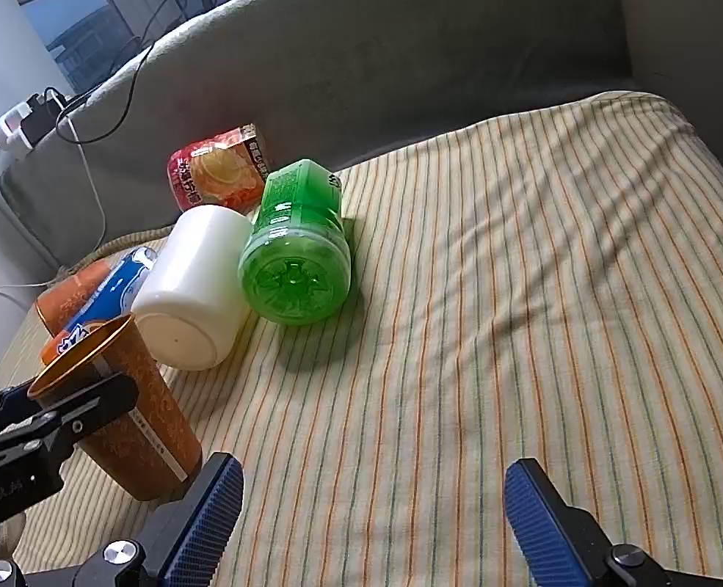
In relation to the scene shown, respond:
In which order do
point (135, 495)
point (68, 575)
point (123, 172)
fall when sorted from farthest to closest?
point (123, 172), point (135, 495), point (68, 575)

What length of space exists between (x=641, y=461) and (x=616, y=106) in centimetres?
29.2

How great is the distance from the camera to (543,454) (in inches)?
6.17

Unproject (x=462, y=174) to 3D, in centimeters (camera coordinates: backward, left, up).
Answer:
(-32.2, -7.4, 8.9)

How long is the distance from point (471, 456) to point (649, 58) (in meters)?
0.417

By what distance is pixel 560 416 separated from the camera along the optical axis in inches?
6.52

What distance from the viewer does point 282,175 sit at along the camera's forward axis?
0.312m

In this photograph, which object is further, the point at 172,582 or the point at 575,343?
the point at 575,343

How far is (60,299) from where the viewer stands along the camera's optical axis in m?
0.354

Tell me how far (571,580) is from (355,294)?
22.2 cm

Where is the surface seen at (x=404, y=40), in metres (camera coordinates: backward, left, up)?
(-0.374, -0.039, 0.237)

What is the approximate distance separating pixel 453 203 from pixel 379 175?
0.291 ft

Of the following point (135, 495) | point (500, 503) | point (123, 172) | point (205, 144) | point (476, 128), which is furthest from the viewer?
point (123, 172)

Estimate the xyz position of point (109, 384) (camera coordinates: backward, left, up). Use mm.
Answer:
(-171, 109, -36)

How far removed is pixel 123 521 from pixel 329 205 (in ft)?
0.759

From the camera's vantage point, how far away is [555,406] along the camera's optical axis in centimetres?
17.0

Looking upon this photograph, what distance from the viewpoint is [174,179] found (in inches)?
15.72

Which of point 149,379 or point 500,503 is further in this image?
point 149,379

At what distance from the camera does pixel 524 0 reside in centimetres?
32.7

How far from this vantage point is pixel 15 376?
0.432 m

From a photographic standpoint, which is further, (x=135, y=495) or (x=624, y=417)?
(x=135, y=495)

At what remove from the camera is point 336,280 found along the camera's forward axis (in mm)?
249

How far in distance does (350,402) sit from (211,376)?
0.363 feet
